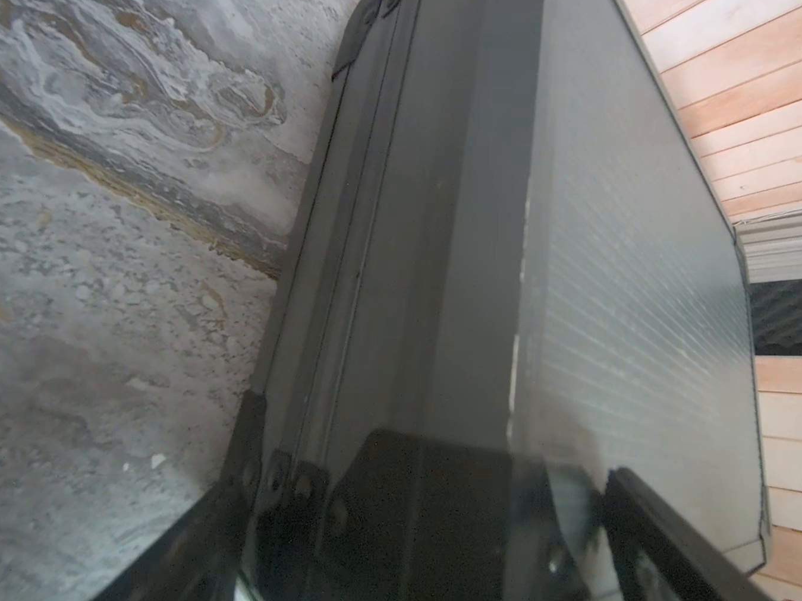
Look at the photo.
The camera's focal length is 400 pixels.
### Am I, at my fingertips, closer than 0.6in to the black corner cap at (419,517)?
no

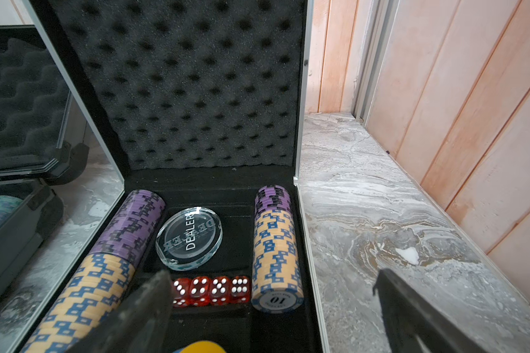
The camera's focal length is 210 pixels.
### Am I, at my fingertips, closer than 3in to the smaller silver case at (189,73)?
no

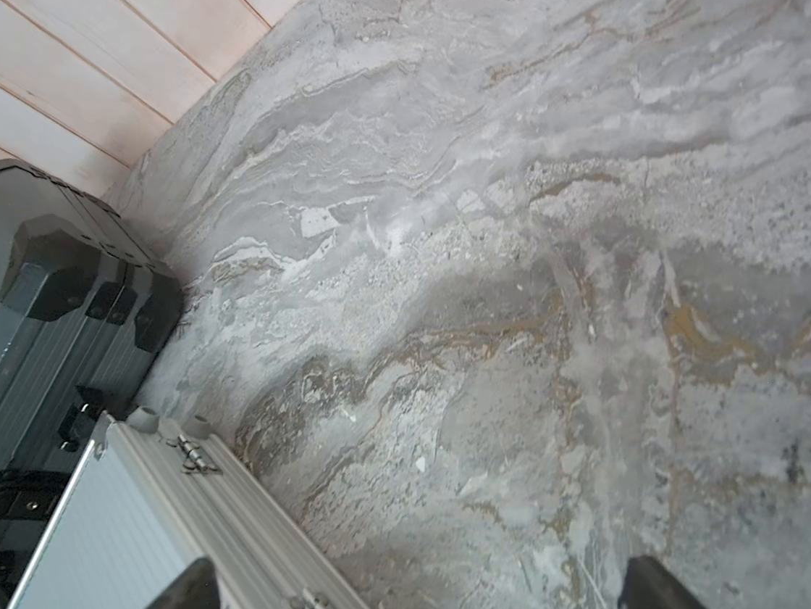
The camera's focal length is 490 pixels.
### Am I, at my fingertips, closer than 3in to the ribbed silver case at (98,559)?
no

